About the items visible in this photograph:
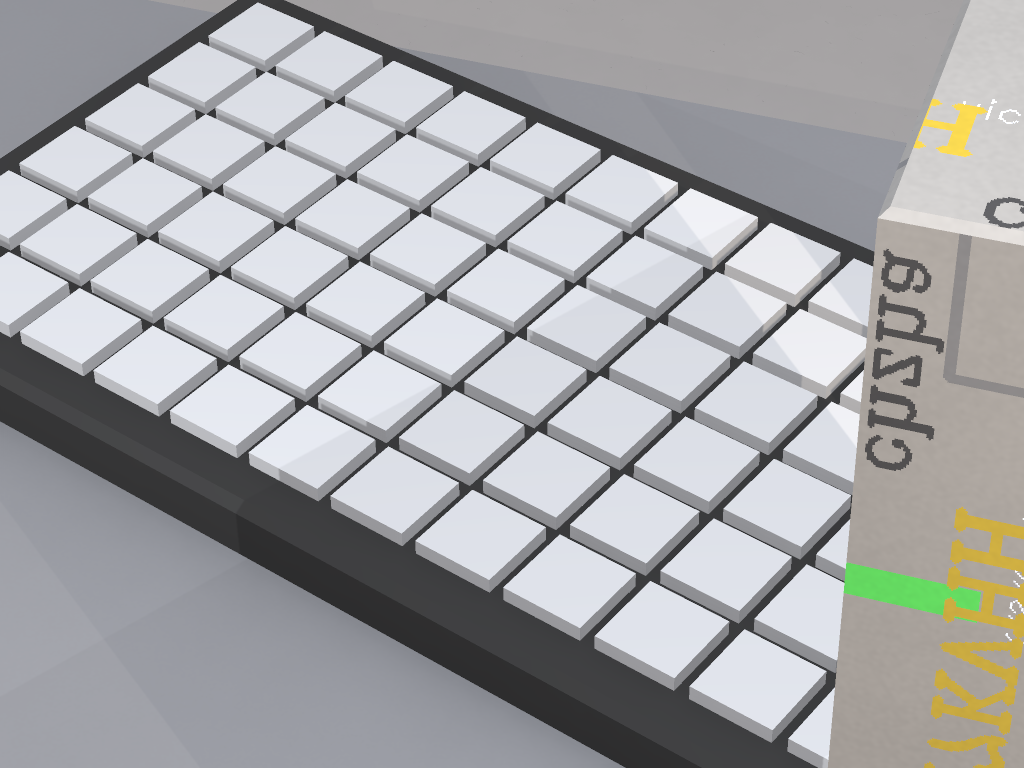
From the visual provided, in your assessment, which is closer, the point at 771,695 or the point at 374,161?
the point at 771,695

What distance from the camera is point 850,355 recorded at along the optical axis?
20.21 inches

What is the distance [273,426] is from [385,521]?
0.035m

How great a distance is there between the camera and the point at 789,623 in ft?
1.515

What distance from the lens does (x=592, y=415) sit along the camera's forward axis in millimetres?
502

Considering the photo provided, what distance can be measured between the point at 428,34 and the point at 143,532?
5.670 feet

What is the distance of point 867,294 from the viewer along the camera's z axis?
0.527 m

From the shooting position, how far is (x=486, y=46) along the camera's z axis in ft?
7.192

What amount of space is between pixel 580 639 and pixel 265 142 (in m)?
0.155

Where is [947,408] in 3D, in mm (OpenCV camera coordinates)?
(37, 2, 235)

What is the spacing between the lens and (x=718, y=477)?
48.9 cm

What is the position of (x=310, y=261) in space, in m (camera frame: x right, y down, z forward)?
(-0.039, -0.024, 0.537)

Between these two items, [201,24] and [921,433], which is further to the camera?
[201,24]

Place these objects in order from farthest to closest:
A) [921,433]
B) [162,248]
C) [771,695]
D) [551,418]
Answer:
[162,248], [551,418], [771,695], [921,433]

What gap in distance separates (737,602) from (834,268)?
3.78 inches

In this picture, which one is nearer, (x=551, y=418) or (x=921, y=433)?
(x=921, y=433)

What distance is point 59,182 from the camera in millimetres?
557

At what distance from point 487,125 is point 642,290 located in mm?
62

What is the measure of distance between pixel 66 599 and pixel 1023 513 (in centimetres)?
28.2

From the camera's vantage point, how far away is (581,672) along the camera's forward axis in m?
0.458

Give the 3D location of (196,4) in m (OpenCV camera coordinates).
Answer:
(-0.254, -0.306, 2.243)

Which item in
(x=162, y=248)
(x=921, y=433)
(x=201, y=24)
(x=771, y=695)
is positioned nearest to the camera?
(x=921, y=433)

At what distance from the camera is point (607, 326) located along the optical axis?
0.521 metres
